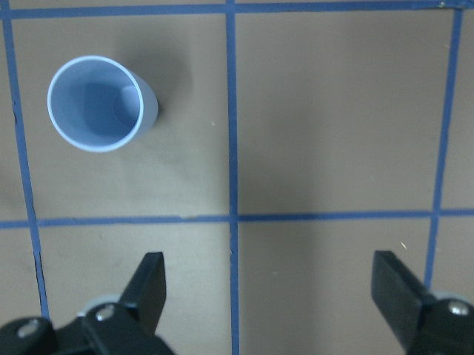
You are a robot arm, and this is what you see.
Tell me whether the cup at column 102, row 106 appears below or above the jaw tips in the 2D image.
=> above
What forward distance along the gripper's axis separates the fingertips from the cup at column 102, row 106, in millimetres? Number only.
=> 223
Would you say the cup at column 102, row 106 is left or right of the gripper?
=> left
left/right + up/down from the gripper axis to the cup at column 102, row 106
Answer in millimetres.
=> left 166 / up 67
